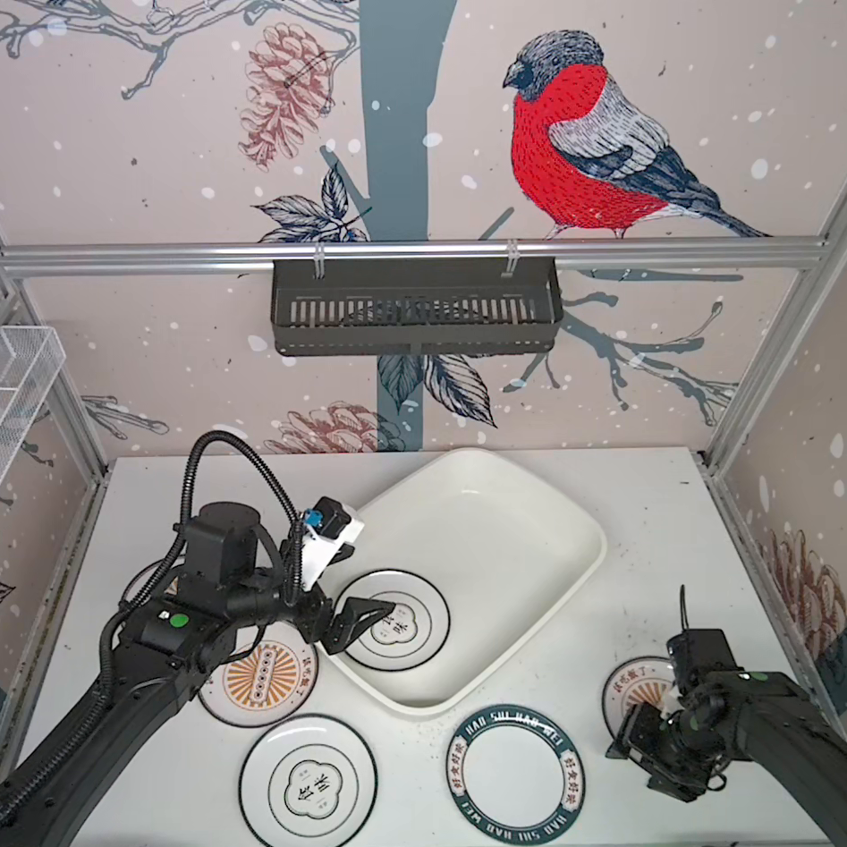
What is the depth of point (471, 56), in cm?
79.3
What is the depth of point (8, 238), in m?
0.940
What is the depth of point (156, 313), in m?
1.043
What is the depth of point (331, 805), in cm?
83.6
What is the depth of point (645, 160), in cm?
87.6
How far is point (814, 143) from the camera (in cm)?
85.1
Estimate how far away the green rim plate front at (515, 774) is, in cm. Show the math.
Edge pixels: (465, 824), (565, 724)
Physical size ≈ 19.1 cm
Size in pixels = √((565 - 465)² + (824 - 724)²) = 141 px
Focal length ≈ 650 px
Depth = focal length × physical size / size in pixels = 650 × 19.1 / 141 = 88.0 cm
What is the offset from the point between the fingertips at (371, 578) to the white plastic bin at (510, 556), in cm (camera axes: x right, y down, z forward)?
23.3, -0.3, 34.8
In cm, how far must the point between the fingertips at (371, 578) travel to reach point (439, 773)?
30.6
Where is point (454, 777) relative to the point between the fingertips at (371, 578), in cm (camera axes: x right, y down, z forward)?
10.9, 27.1, 10.3
